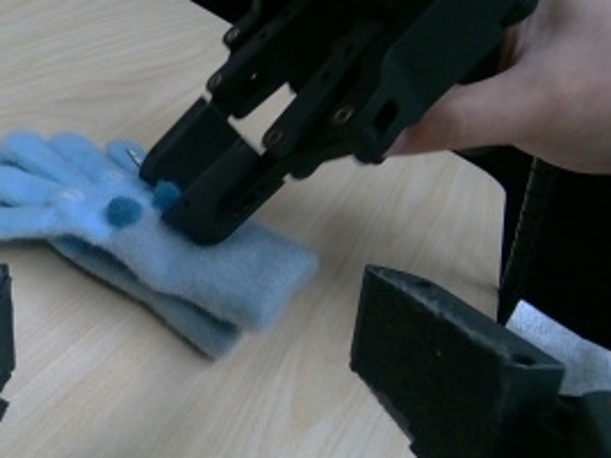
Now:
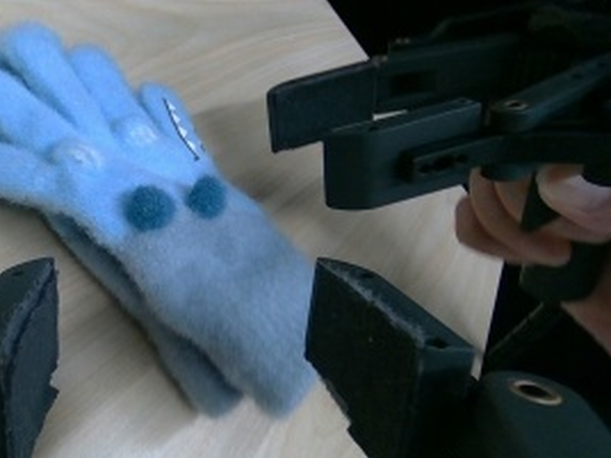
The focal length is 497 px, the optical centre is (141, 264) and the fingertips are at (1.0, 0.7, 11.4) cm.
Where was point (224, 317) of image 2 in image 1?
[197, 271]
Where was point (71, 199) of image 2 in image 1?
[68, 221]
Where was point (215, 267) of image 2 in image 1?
[184, 240]
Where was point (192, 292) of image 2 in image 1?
[170, 262]
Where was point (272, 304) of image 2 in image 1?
[234, 255]
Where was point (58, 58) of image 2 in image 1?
[41, 146]
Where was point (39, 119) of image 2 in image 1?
[36, 186]
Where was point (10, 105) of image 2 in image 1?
[14, 183]
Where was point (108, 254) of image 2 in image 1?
[102, 251]
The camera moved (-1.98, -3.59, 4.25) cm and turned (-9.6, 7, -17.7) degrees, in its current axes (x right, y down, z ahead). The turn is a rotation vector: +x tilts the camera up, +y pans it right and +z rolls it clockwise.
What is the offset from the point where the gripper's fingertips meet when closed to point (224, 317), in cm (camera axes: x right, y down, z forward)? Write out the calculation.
In image 1: (197, 271)
Lens distortion: small
Without the rotation = (197, 271) rotated by (9.6, -7, 17.7) degrees = (145, 196)
Shift in y = 196 - 317 = -121 px
Pixels from centre = 196 - 264 = -68 px
Depth = (focal length · move down - pixels from centre · move ahead) / shift = (497 · (-3.59) - (-68) · 4.25) / (-121) = (-1784.23 - (-289)) / (-121) = -1495.23 / (-121) = 12.4 cm
Right of the camera = (x - centre x) · depth / focal length = (224 - 141) · 12.4 / 497 = 2.1 cm
Down from the camera = (y - centre y) · depth / focal length = (317 - 264) · 12.4 / 497 = 1.3 cm
Offset = (right, down, depth) - fingertips = (2.1, 1.3, 12.4) - (1.0, 0.7, 11.4) = (1.1, 0.6, 1.0) cm
Between the fingers? maybe
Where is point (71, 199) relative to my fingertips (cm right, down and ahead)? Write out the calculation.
In image 1: (68, 221)
Lens distortion: small
Without the rotation = (68, 221) rotated by (9.6, -7, 17.7) degrees = (33, 103)
Shift in y = 103 - 199 = -96 px
Pixels from centre = 103 - 264 = -161 px
Depth = (focal length · move down - pixels from centre · move ahead) / shift = (497 · (-3.59) - (-161) · 4.25) / (-96) = (-1784.23 - (-684.25)) / (-96) = -1099.98 / (-96) = 11.5 cm
Right of the camera = (x - centre x) · depth / focal length = (71 - 141) · 11.5 / 497 = -1.6 cm
Down from the camera = (y - centre y) · depth / focal length = (199 - 264) · 11.5 / 497 = -1.5 cm
Offset = (right, down, depth) - fingertips = (-1.6, -1.5, 11.5) - (1.0, 0.7, 11.4) = (-2.6, -2.2, 0.1) cm
Between the fingers? no
